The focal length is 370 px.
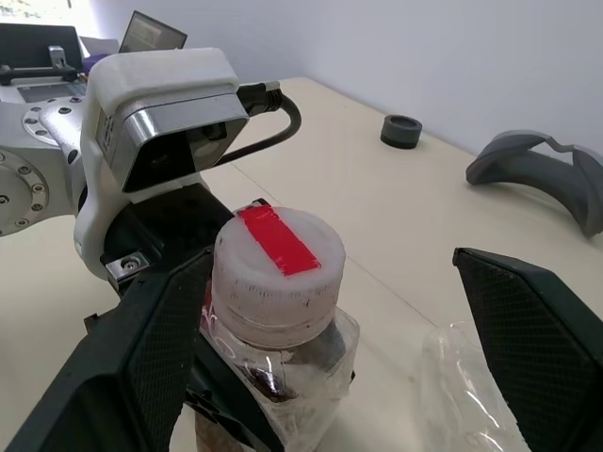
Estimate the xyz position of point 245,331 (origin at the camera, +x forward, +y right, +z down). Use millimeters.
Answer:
(107, -16, 30)

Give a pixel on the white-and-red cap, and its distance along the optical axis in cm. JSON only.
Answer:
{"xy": [278, 262], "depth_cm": 10.4}

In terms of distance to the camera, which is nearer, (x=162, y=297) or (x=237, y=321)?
(x=162, y=297)

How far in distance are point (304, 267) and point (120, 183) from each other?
6.8cm

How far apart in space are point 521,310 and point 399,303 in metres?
0.28

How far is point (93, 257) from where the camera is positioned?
152 mm

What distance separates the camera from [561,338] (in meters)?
0.06

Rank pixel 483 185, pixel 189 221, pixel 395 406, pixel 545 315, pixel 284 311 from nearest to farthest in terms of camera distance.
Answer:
pixel 545 315, pixel 284 311, pixel 189 221, pixel 395 406, pixel 483 185

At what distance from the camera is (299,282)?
100 millimetres

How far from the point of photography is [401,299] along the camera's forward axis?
348 mm

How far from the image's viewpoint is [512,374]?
0.08m

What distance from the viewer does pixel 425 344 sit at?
0.31m

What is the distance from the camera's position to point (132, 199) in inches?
5.84

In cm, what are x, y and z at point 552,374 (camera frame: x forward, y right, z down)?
(6.5, 4.4, 2.6)

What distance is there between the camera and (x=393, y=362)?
0.29m

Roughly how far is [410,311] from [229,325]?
0.26m

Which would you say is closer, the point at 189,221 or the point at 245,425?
the point at 245,425

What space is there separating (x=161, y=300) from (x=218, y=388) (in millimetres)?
54
